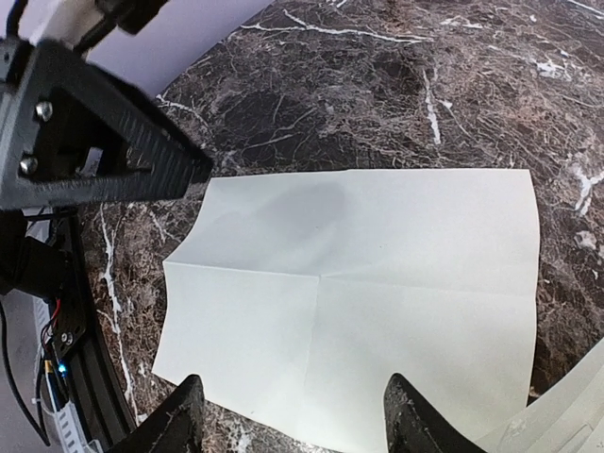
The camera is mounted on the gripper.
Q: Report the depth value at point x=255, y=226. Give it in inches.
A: 10 in
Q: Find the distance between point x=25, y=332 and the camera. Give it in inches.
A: 13 in
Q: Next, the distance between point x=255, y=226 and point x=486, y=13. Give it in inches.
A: 13 in
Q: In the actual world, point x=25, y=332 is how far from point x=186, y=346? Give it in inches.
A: 12 in
